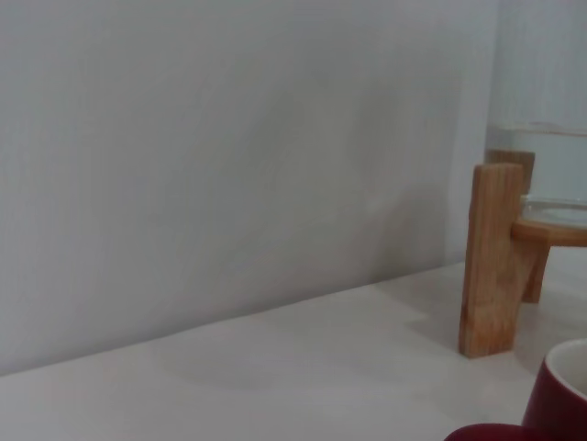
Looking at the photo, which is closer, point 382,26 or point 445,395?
point 445,395

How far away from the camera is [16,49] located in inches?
13.93

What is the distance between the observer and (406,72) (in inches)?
20.98

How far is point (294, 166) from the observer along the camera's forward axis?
49.0 centimetres

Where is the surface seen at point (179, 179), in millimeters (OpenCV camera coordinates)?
(-84, -34, 434)

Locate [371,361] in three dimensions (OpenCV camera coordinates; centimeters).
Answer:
(6.1, 10.1, 40.7)

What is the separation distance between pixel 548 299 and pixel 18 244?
45.8 cm

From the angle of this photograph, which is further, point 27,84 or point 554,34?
point 554,34

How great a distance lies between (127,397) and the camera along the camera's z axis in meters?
0.358

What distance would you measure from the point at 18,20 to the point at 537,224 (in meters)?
0.365

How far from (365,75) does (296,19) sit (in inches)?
3.46

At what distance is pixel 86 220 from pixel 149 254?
0.056 m

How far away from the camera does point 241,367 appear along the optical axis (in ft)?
1.296

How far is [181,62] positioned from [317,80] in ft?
0.408

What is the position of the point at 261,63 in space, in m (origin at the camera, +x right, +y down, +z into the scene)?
(-0.020, -0.127, 0.448)

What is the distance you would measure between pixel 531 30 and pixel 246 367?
1.083 feet

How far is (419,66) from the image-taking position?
54.0 centimetres

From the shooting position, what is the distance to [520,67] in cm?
43.2

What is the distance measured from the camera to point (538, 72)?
439 mm

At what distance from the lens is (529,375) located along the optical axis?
0.394 m
